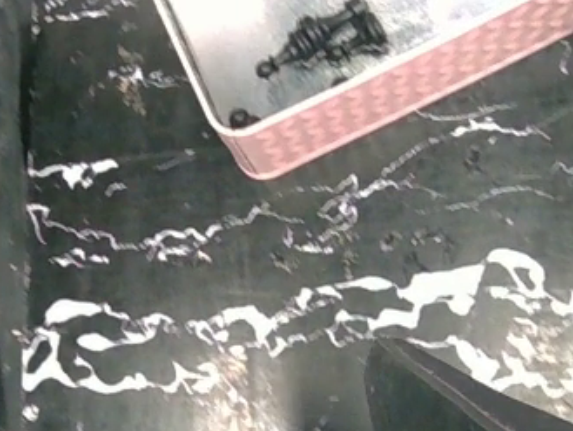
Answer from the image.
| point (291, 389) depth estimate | 30.1 centimeters |
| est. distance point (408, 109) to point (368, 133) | 1.8 centimeters |
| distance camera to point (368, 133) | 32.1 centimeters |
